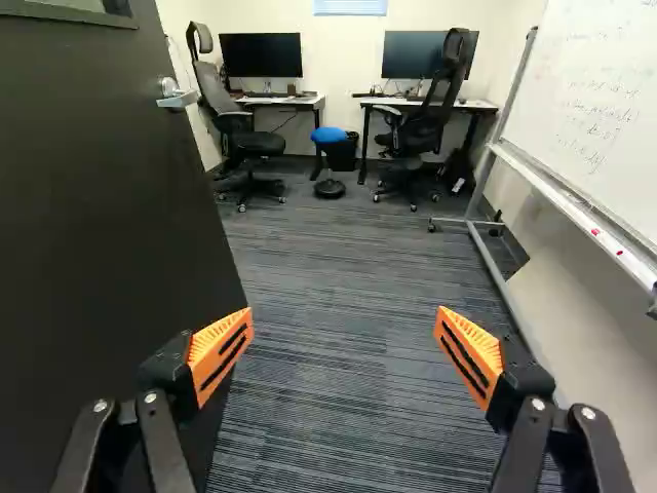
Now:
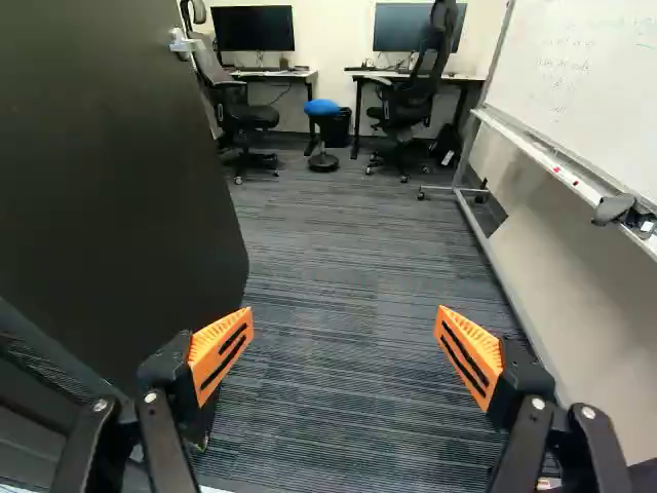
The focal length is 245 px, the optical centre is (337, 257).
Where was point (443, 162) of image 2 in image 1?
[454, 189]
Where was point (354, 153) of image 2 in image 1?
[362, 178]
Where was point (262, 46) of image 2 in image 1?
[270, 72]
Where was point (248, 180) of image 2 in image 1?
[252, 207]
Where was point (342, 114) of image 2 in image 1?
[349, 139]
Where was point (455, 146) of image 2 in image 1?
[466, 173]
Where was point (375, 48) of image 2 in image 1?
[383, 75]
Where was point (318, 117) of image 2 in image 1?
[325, 145]
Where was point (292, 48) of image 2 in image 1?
[300, 75]
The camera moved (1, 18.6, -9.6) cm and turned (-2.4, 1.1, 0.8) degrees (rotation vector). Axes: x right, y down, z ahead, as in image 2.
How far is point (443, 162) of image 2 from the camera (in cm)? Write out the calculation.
In image 1: (454, 189)
Lens distortion: small
Without the rotation = (454, 189) rotated by (2.4, -1.1, -0.8) degrees = (449, 177)
Parallax in y = 177 - 162 = 15 px
Pixels from centre = 177 - 257 = -80 px
Depth = (focal length * move down - pixels from centre * move ahead) / parallax = (245 * 18.6 - (-80) * (-9.6)) / 15 = (4557 - 768) / 15 = 3789 / 15 = 252.6 cm
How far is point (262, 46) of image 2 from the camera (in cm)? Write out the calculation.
In image 1: (270, 72)
Lens distortion: small
Without the rotation = (270, 72) rotated by (2.4, -1.1, -0.8) degrees = (260, 55)
Parallax in y = 55 - 46 = 9 px, too small to triangulate
Depth: about 250.7 cm
